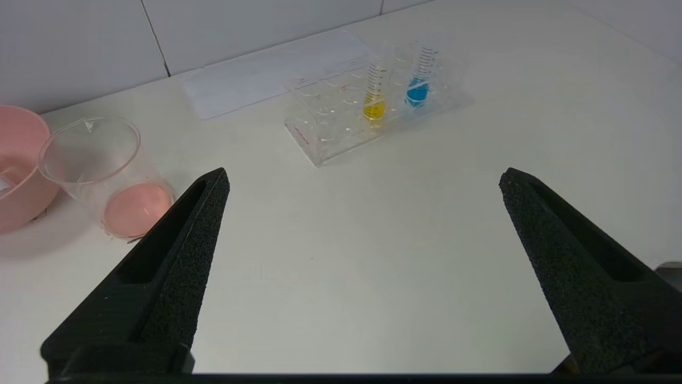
What depth would a depth sensor at the camera report for the blue-liquid tube at pixel (x=420, y=74)?
About 44.0cm

Is point (x=616, y=335) farther from the camera than the rack at pixel (x=319, y=134), or is it the other way around?
The rack at pixel (x=319, y=134)

Compare point (x=501, y=46) with point (x=465, y=158): which one is closer to the camera?
Point (x=465, y=158)

How far off is point (x=649, y=178) from the rack at pixel (x=319, y=134)?
About 45.3cm

What is the direct line distance between point (x=501, y=46) and the blue-liquid tube at pixel (x=420, y=74)?
About 29.1cm

